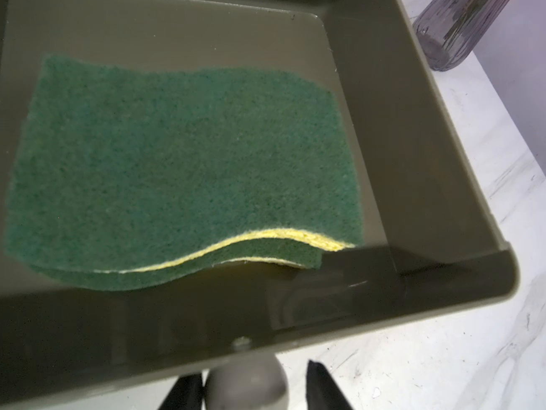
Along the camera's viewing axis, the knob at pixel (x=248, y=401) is eight centimetres out.
